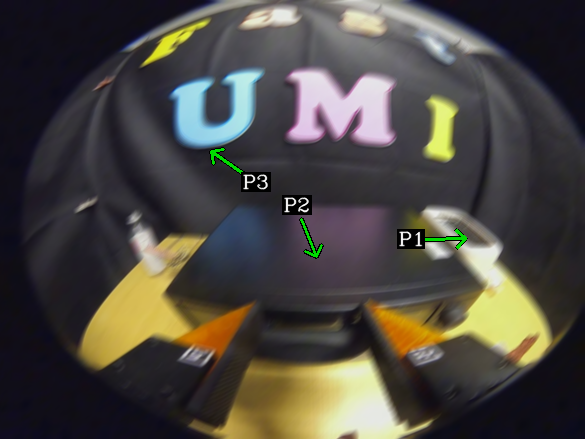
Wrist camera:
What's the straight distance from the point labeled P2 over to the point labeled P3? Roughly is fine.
60 cm
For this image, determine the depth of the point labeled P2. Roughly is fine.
19 cm
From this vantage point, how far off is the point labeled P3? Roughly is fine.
61 cm
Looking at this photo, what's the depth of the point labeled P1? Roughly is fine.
28 cm
